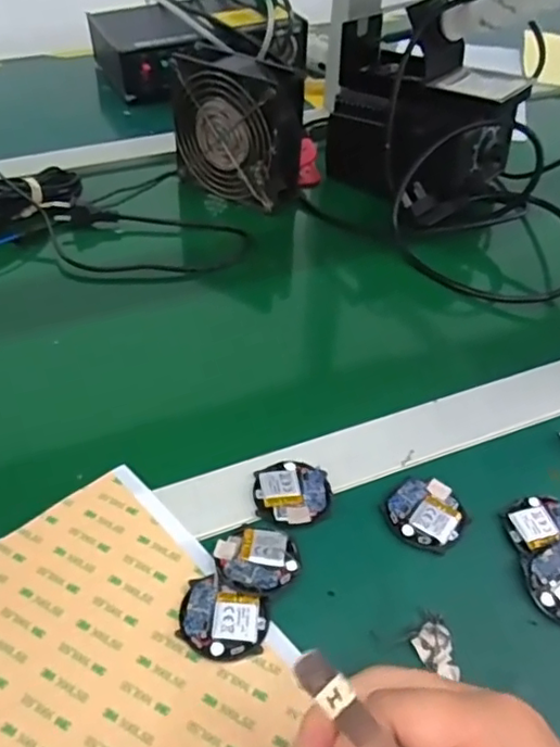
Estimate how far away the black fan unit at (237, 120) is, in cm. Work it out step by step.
Edges: (237, 52), (237, 202)
True size ≈ 14.0 cm
Size in the image = 202 − 52 = 150 px
Focal length ≈ 640 px
Depth = focal length × true size / size in the image = 640 × 14.0 / 150 = 59.7 cm
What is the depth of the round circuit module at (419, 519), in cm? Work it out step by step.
Edges: (381, 511), (465, 511)
True size ≈ 4.6 cm
Size in the image = 465 − 381 = 84 px
Depth = focal length × true size / size in the image = 640 × 4.6 / 84 = 35.0 cm
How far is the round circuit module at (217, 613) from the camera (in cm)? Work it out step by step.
Edges: (178, 618), (269, 618)
True size ≈ 4.4 cm
Size in the image = 269 − 178 = 91 px
Depth = focal length × true size / size in the image = 640 × 4.4 / 91 = 30.9 cm
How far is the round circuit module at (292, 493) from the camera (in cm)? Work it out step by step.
Edges: (252, 493), (332, 493)
True size ≈ 4.5 cm
Size in the image = 332 − 252 = 80 px
Depth = focal length × true size / size in the image = 640 × 4.5 / 80 = 36.0 cm
